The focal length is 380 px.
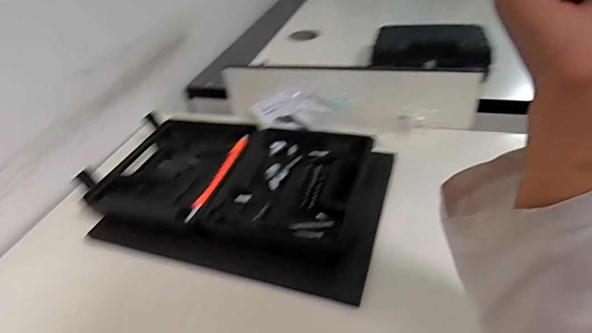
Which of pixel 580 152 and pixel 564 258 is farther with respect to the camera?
pixel 564 258

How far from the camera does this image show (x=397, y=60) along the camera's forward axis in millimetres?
692

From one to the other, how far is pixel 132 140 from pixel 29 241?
0.660 feet

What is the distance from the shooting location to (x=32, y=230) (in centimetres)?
46.7

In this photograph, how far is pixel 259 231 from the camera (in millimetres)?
417

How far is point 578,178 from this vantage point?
7.63 inches

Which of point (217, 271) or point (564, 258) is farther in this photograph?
point (217, 271)

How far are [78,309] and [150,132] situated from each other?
0.928 feet

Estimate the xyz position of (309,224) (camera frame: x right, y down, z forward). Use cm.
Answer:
(1.5, 6.3, 41.3)

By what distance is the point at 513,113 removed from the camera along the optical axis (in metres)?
0.641

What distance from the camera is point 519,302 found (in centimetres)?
23.8

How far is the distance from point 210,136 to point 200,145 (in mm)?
24

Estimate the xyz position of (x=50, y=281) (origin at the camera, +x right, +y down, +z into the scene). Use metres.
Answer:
(-0.274, 0.128, 0.428)

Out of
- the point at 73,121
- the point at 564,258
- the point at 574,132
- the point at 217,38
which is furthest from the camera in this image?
the point at 217,38

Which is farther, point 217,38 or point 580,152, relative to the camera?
point 217,38

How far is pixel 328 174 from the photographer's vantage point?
46.3cm

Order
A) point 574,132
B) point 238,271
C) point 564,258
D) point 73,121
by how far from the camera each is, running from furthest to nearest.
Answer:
point 73,121 > point 238,271 > point 564,258 > point 574,132

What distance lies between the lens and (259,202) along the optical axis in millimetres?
468

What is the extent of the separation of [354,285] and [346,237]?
0.169 feet

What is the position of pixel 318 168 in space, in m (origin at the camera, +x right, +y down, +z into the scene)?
(0.028, 0.002, 0.478)

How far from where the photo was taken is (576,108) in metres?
0.179

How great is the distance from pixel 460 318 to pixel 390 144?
26.5cm

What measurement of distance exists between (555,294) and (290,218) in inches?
10.24
